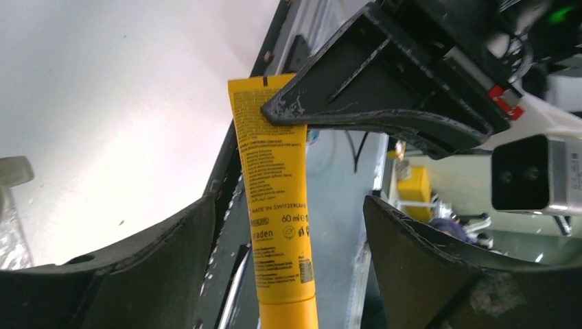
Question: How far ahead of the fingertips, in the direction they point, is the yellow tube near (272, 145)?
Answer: Roughly 0.030 meters ahead of the tips.

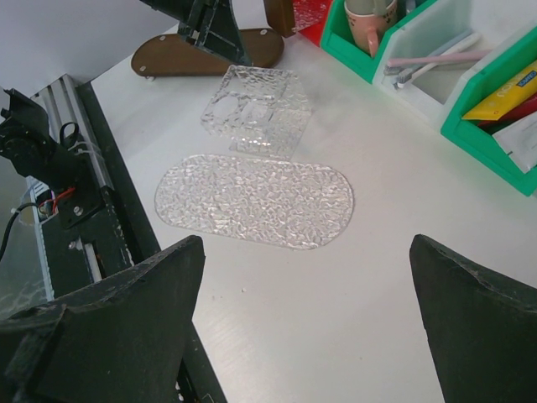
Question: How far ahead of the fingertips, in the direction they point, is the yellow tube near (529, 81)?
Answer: Roughly 0.263 meters ahead of the tips.

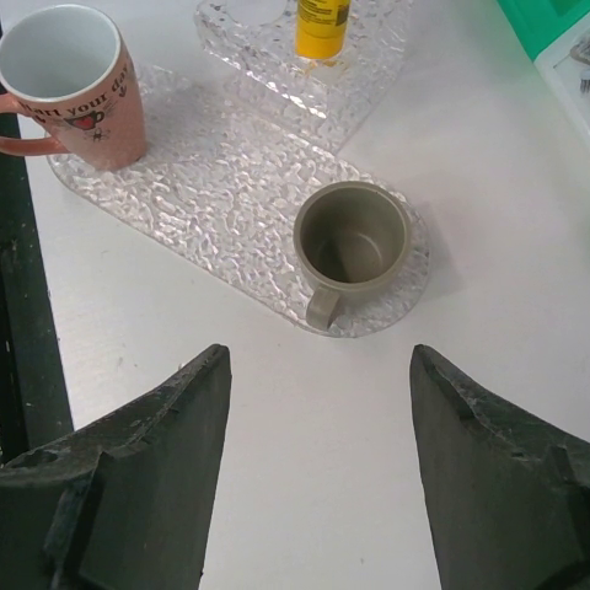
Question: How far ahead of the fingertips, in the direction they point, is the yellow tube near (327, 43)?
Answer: Roughly 0.222 meters ahead of the tips.

